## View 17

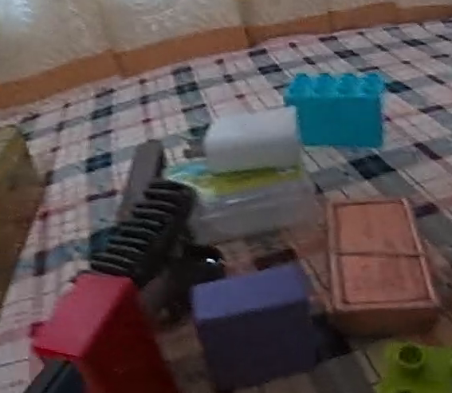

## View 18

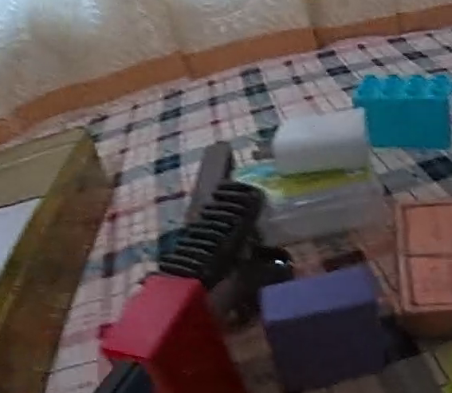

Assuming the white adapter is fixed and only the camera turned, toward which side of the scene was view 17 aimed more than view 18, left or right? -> Right.
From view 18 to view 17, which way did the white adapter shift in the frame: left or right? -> Left.
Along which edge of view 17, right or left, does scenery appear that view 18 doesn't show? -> Right.
